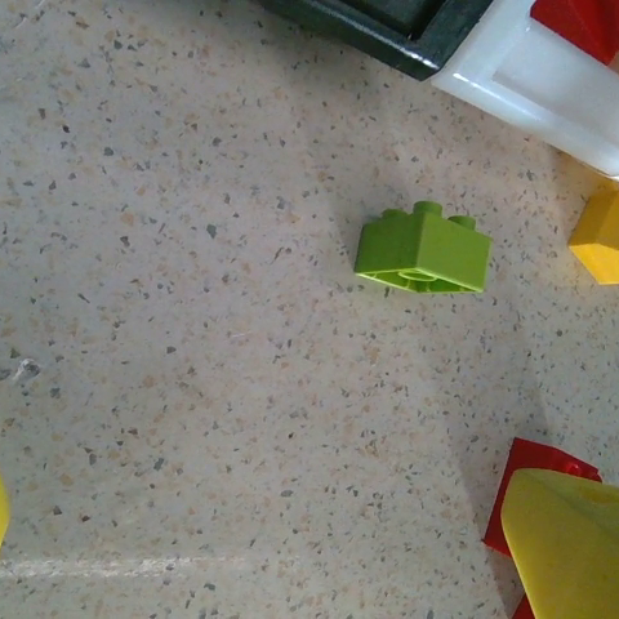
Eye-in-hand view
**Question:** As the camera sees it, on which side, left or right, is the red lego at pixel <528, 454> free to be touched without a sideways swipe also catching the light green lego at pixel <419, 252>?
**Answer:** right

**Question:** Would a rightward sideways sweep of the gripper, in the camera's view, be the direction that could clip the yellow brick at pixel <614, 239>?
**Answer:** yes

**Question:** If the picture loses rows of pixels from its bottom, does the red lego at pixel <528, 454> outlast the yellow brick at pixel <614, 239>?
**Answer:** no

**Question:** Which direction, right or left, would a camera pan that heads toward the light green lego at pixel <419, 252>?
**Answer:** right

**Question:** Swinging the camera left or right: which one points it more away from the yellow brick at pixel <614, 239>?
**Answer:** left

